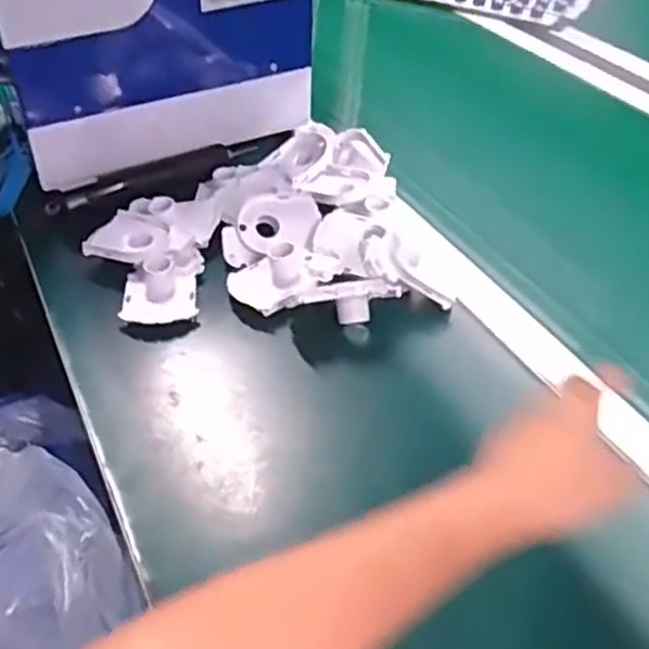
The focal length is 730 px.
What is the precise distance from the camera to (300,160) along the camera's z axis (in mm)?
812

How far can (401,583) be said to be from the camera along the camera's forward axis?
363 millimetres

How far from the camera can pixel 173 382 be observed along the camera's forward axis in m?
0.593

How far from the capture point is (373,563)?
1.182 ft

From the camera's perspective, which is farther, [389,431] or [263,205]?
[263,205]

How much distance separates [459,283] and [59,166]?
0.421 m

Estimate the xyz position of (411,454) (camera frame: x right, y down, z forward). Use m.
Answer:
(0.070, 0.105, 0.605)

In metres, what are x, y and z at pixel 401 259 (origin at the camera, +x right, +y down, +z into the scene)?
(0.068, -0.058, 0.657)

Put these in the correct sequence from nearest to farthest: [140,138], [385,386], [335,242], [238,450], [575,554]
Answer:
1. [575,554]
2. [238,450]
3. [385,386]
4. [335,242]
5. [140,138]

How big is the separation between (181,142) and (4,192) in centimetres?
19.8

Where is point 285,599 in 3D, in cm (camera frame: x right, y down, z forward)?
(-1.8, 12.6, 33.8)

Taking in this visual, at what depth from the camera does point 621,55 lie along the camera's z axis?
105.3 centimetres

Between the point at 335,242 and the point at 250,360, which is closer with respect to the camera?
the point at 250,360

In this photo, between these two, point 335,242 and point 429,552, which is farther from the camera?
point 335,242

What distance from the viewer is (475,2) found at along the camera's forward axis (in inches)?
46.84

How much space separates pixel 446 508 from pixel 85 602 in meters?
0.225

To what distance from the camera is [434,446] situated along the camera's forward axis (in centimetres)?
61.2

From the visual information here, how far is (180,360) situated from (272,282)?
0.113 m

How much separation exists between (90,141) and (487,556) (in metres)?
0.584

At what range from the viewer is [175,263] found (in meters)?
0.673

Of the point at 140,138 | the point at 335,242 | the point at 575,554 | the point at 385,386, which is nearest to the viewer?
the point at 575,554

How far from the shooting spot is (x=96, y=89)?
86.8cm

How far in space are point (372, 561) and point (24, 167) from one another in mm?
570
